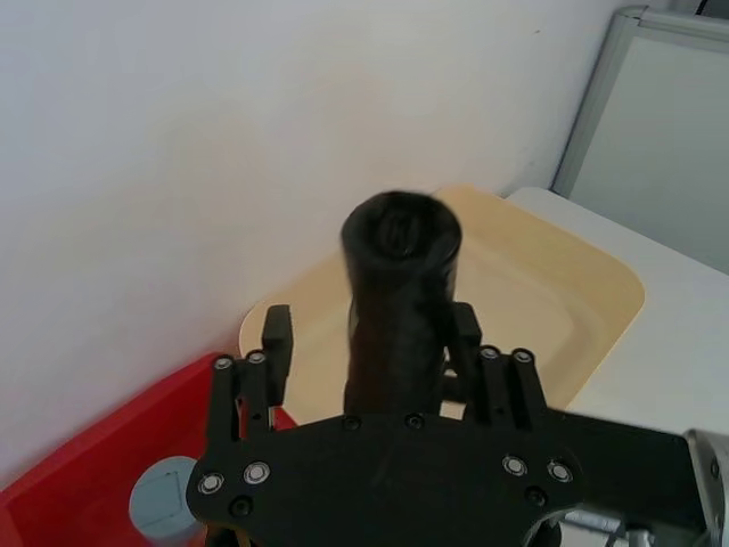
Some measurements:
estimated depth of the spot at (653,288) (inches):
25.2
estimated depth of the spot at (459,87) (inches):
20.0
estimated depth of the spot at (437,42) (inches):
17.4
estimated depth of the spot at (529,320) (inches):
21.3
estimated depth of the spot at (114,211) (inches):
11.0
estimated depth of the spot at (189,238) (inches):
13.1
